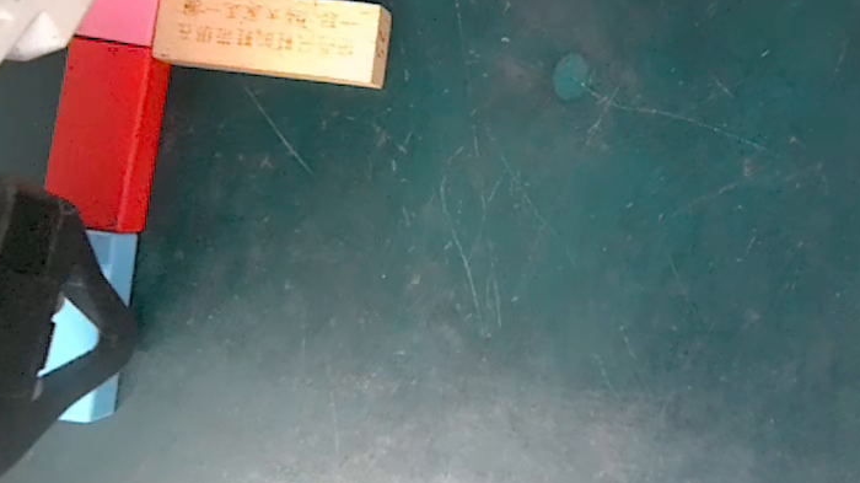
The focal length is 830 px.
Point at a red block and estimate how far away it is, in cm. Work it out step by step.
Pixel: (117, 85)
Endpoints: (55, 127), (158, 145)
Apparent size = √((158 − 55)² + (145 − 127)²) = 105 px
Real size ≈ 3.5 cm
Depth = focal length × real size / apparent size = 830 × 3.5 / 105 = 27.7 cm
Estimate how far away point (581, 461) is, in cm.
27.8
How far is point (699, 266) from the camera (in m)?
0.281
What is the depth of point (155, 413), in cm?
28.5
